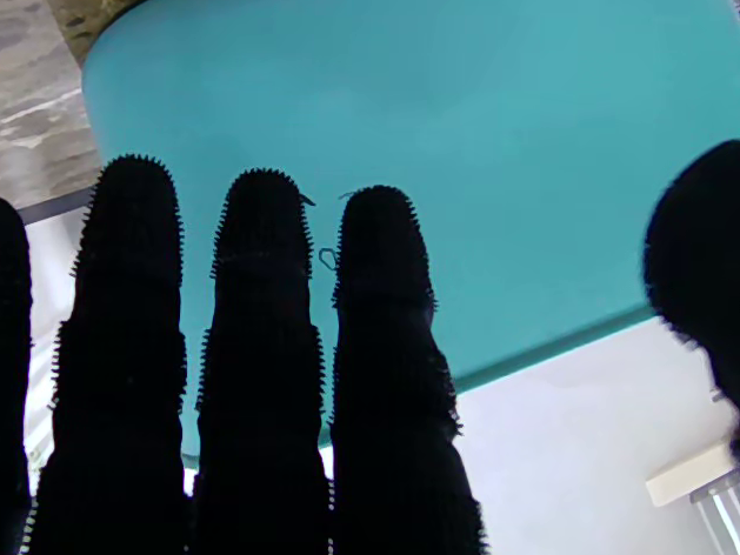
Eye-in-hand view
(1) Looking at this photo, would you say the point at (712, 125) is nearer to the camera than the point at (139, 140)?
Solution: No
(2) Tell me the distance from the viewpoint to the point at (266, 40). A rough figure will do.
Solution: Around 189 millimetres
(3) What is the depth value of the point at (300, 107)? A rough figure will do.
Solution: Around 191 millimetres
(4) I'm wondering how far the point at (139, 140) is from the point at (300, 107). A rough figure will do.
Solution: Around 52 millimetres
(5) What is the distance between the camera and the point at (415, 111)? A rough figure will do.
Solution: Around 198 millimetres
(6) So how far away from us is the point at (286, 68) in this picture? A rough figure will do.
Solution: Around 190 millimetres
